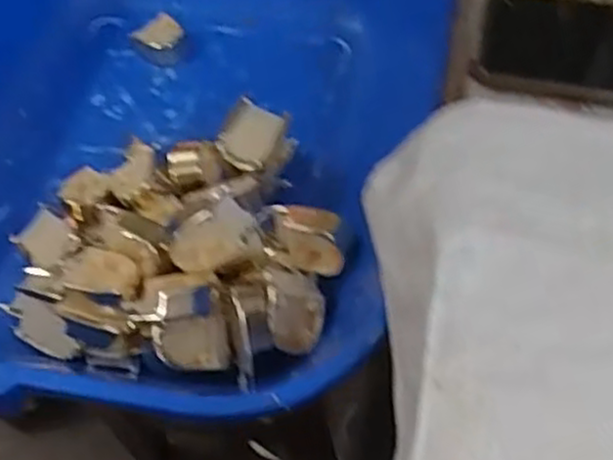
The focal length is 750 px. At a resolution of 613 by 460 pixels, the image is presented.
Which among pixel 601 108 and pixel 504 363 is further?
pixel 601 108

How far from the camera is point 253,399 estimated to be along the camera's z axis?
0.422 m

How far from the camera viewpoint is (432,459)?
0.309 meters

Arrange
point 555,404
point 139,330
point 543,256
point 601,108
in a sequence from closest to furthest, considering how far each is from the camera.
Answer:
point 555,404 < point 543,256 < point 601,108 < point 139,330

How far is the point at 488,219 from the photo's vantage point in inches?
14.36

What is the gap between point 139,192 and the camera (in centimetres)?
63.1

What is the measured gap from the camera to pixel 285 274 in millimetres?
578

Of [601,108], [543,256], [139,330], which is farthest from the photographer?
[139,330]

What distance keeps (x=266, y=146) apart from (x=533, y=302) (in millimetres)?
346

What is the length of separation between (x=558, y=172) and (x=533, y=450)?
0.144 meters

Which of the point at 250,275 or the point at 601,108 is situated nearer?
the point at 601,108

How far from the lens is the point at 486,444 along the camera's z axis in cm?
30.9

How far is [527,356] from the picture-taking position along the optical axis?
0.333 m

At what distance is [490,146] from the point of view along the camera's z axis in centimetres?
38.8

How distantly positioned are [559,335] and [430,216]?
8.4 centimetres

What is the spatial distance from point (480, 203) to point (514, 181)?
0.022 m

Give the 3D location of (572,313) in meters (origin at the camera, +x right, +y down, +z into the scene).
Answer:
(0.124, 0.039, 0.344)

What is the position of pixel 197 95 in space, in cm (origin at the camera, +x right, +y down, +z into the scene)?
(-11.5, -14.2, 79.5)

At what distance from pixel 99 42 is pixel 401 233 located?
58.8 cm

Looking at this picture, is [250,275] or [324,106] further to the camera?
[324,106]

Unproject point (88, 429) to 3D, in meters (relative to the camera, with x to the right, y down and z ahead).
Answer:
(-0.287, 0.262, 0.998)

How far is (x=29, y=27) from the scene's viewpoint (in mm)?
796

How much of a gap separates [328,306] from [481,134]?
22.9 centimetres
